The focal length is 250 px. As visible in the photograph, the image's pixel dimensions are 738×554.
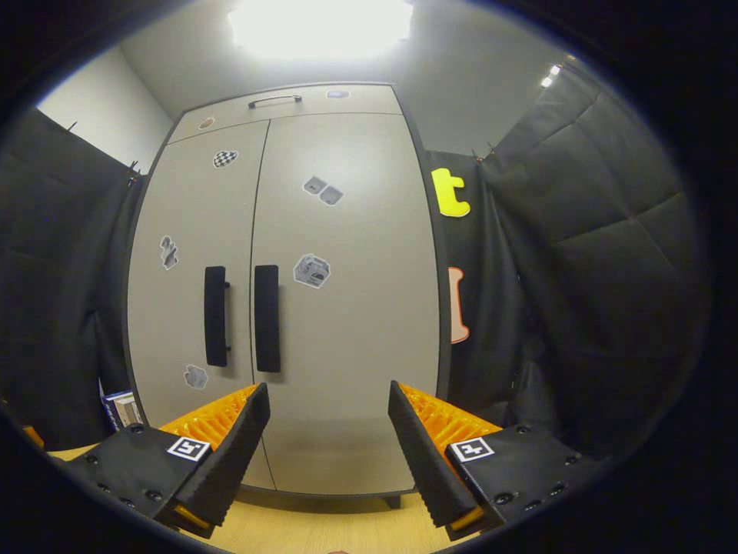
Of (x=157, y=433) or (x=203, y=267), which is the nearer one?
(x=157, y=433)

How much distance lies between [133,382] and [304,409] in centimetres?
35.8

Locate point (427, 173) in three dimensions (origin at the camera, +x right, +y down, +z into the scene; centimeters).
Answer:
(9.5, -17.8, 34.2)

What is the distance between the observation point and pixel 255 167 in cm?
33.1

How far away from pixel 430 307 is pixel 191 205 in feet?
1.352

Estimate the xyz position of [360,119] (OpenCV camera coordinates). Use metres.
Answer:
(-0.003, -0.320, 0.360)

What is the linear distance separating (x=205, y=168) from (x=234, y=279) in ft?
0.825

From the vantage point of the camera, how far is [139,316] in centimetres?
28.4

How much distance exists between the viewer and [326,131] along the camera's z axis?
0.351 meters

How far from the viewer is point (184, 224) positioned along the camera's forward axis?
0.308 metres

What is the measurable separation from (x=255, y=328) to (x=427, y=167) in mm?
357

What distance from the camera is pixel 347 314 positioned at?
304 millimetres

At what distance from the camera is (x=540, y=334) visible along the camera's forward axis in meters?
0.724

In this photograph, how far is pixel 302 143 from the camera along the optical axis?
34.4cm

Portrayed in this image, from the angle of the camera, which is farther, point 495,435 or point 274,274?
point 274,274

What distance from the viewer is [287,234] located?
12.42 inches
